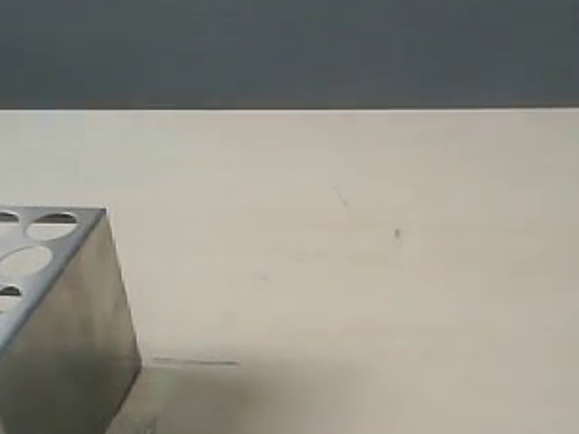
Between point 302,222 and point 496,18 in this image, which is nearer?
point 302,222

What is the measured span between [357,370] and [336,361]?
1.2 centimetres

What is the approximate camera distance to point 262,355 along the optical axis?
0.45 m

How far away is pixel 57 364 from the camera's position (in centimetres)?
37.1

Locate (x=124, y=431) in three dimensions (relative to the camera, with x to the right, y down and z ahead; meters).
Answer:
(-0.072, 0.094, 0.412)

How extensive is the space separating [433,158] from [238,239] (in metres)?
0.15

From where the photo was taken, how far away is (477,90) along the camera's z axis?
817 millimetres

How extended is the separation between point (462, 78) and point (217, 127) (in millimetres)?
245

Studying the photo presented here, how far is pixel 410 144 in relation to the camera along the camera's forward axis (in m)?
0.64

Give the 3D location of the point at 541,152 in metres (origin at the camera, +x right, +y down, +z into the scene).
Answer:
(0.166, -0.043, 0.608)

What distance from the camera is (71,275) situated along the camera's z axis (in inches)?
14.94

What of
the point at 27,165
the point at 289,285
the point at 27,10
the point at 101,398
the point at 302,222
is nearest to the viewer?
the point at 101,398

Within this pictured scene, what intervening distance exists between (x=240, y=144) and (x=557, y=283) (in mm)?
266

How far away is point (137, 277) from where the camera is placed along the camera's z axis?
519 millimetres

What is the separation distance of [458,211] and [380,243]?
5.7 centimetres

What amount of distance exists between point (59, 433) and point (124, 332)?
0.234 ft

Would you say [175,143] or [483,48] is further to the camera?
[483,48]

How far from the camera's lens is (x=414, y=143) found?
64.0cm

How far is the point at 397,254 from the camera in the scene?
0.51 metres

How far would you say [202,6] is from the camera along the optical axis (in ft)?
2.74

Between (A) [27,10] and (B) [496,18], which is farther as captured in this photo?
(A) [27,10]

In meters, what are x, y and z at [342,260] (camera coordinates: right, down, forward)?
(0.029, 0.024, 0.516)

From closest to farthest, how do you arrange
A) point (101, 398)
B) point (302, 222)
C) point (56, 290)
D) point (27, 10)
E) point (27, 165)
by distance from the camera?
1. point (56, 290)
2. point (101, 398)
3. point (302, 222)
4. point (27, 165)
5. point (27, 10)
